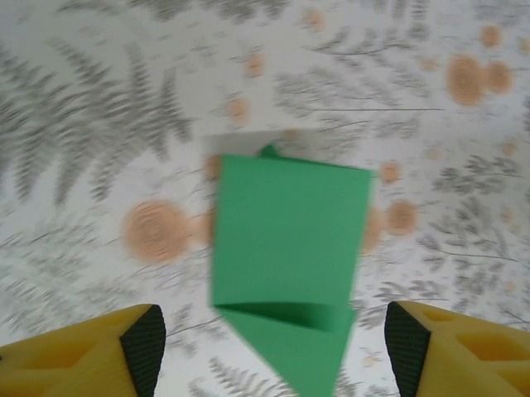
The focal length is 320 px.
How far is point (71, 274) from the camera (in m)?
0.19
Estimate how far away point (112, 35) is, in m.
0.20
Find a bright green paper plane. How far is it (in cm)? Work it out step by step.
Pixel: (291, 217)
Edge pixels: (273, 367), (297, 160)
Apparent size = sqrt((297 - 273)^2 + (367 - 160)^2) = 208 px
Real size: about 14.3 cm
Distance from the camera = focal length * real size / apparent size = 320 * 14.3 / 208 = 22.0 cm
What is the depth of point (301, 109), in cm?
23.8
